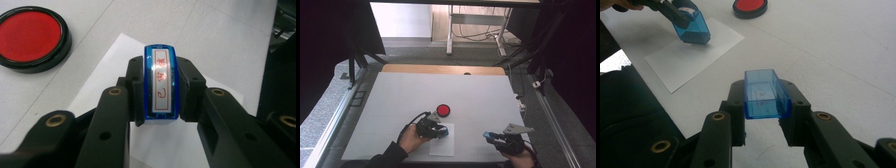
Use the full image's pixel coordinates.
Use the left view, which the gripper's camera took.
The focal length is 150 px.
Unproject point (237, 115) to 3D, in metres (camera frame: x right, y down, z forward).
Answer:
(0.037, 0.013, 0.063)

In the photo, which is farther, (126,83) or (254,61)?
(254,61)

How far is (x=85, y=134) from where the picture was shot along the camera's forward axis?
67 mm

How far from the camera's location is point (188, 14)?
19.0 cm

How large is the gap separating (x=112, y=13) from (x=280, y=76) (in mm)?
235

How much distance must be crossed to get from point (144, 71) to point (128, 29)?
3.66 inches

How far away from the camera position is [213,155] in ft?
0.224

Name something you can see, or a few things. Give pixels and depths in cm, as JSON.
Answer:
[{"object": "blue stamp", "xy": [160, 70], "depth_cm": 9.7}]

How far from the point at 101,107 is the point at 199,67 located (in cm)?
12.9

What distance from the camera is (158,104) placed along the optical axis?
9.7 cm

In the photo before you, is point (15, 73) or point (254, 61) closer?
point (15, 73)

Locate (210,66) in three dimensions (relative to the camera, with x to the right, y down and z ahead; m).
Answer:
(0.070, -0.019, 0.169)

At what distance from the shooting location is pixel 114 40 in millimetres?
164

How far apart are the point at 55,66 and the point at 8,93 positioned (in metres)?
0.044

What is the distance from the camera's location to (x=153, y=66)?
98 mm

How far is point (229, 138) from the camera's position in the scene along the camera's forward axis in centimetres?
5.5

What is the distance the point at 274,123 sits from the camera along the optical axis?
0.201ft

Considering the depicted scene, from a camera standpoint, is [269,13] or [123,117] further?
[269,13]
